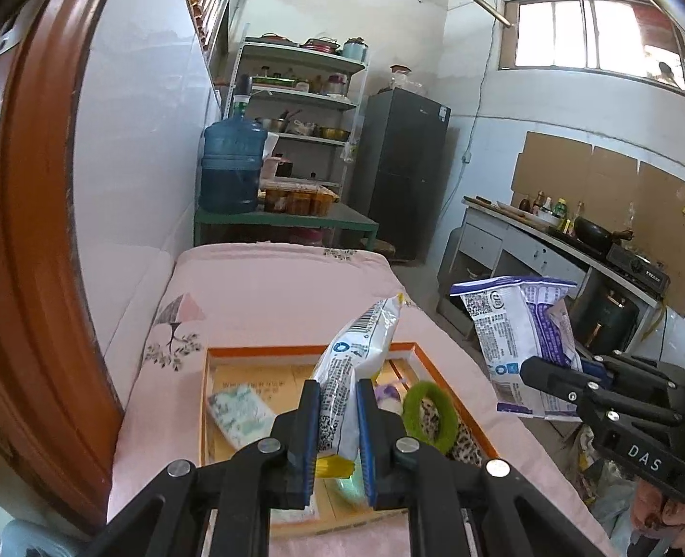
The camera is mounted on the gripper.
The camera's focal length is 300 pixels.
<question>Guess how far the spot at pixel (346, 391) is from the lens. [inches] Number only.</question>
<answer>4.5</answer>
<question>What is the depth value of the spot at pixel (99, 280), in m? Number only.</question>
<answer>0.229</answer>
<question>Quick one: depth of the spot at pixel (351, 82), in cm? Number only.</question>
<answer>222.6</answer>
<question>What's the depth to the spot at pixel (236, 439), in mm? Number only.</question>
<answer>229</answer>
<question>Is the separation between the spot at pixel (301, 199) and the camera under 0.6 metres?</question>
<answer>No</answer>
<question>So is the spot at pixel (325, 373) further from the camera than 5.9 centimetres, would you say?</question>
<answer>Yes</answer>
